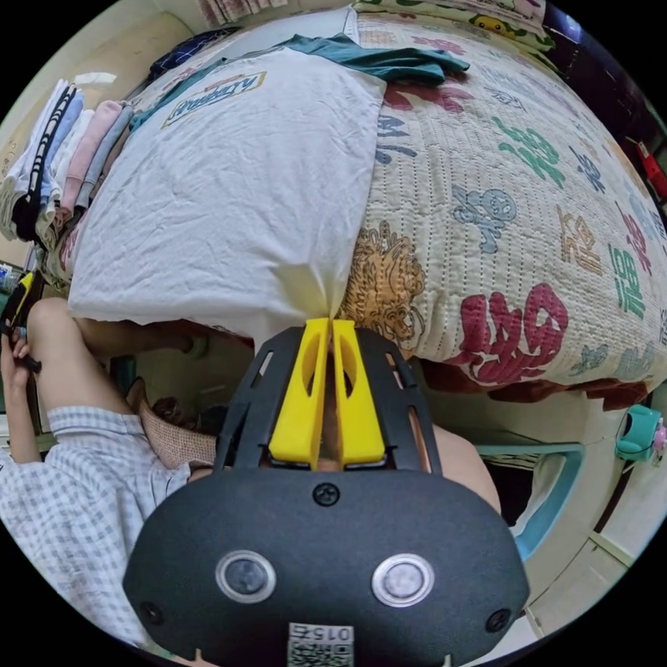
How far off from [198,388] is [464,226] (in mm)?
824

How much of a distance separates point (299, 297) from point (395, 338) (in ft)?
0.27

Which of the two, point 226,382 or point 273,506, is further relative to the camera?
point 226,382

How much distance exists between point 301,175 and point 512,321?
8.22 inches

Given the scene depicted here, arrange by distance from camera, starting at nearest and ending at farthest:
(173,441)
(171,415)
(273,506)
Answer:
(273,506)
(173,441)
(171,415)

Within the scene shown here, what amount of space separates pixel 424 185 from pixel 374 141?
0.07m

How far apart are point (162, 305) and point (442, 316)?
23.3 centimetres

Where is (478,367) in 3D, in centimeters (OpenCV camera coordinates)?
(12.9, 3.1, 16.8)

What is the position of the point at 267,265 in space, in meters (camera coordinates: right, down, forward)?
(-0.046, -0.047, 0.143)

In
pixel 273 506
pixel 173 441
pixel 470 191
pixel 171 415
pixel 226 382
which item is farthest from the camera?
pixel 226 382

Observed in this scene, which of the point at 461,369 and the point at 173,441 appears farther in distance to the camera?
the point at 173,441

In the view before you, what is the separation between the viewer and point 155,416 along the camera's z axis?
0.32 m

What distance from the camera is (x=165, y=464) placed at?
30.0 cm

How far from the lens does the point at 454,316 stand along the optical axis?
15.4cm

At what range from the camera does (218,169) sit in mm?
157

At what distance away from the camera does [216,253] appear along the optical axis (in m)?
0.15

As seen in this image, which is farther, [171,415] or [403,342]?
[171,415]

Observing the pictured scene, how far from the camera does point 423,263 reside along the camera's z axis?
0.15 m

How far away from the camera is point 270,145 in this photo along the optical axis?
15.2cm

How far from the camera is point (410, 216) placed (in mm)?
150

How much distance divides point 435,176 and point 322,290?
0.14 m

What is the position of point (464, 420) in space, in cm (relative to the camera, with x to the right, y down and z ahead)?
(40.1, 26.7, 56.8)

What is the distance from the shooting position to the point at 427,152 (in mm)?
149
